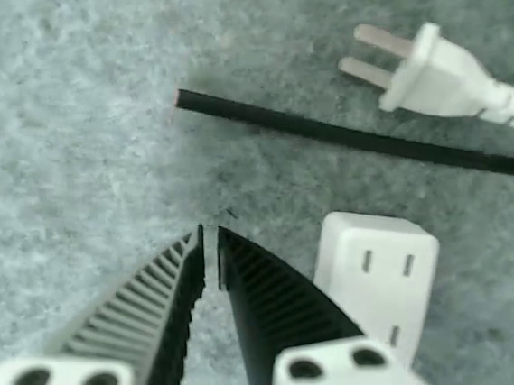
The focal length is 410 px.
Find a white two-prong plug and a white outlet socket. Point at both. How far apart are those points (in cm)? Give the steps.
White two-prong plug: pixel (439, 80), depth ≈ 10.4 cm
White outlet socket: pixel (377, 261), depth ≈ 11.4 cm
Gap across the image ≈ 5.0 cm
Depth gap = 11.4 - 10.4 = 1.0 cm
Total distance = √(gap across the image² + depth gap²) = √(5.0² + 1.0²) = 5.1 cm
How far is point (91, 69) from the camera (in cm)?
12.0
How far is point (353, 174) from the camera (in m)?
0.130
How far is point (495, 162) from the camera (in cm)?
13.0
